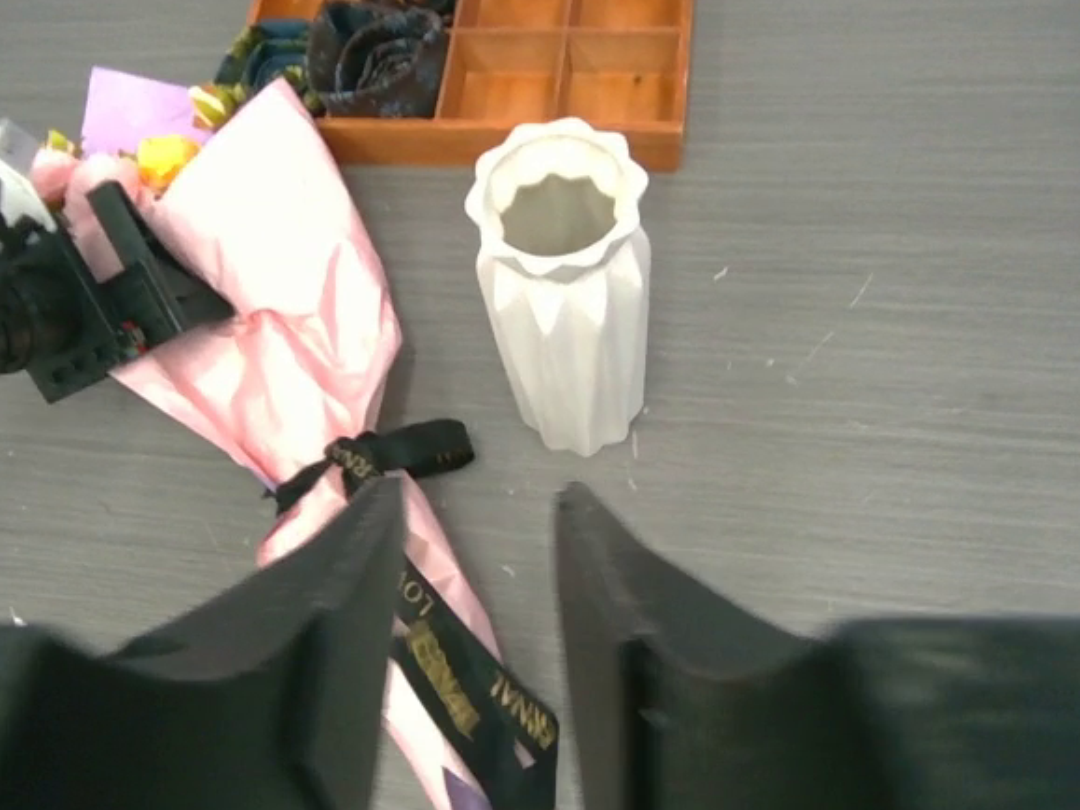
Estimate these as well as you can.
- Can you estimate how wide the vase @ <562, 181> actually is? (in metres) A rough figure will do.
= 0.07
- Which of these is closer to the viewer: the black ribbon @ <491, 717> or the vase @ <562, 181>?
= vase
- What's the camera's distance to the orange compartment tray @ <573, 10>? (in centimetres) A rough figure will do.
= 62
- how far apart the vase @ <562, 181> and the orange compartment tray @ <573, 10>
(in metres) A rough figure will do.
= 0.35
